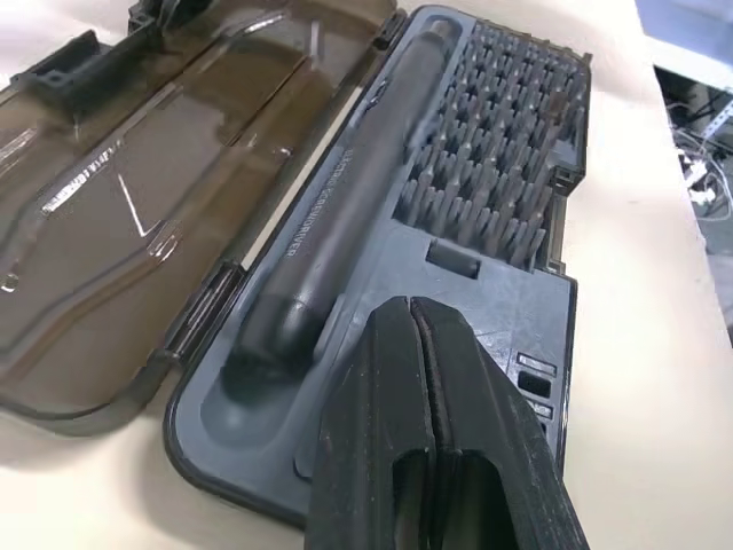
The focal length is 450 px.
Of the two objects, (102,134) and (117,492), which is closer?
(117,492)

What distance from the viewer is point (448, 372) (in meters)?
0.066

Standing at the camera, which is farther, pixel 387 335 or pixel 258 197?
pixel 258 197

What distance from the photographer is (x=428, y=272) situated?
11.8 cm

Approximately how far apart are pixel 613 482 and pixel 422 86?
128 mm

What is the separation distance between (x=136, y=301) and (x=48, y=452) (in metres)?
0.034

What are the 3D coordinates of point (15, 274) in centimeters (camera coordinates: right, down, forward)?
(-8.0, 0.0, 10.2)

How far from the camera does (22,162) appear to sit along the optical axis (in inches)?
4.74

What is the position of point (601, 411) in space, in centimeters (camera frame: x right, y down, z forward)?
(5.9, 3.4, 11.2)

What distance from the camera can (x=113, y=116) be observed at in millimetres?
136

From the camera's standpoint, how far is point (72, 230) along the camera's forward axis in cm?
11.1

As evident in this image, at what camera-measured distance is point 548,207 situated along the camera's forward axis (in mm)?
140

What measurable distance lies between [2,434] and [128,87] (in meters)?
0.109

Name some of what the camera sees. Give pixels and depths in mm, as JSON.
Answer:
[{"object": "dark driver handle", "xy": [345, 206], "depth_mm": 114}]

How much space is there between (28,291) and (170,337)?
3.5cm

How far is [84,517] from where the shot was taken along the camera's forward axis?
0.269 ft

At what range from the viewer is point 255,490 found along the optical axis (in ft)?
0.273

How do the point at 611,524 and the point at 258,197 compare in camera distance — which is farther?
the point at 258,197
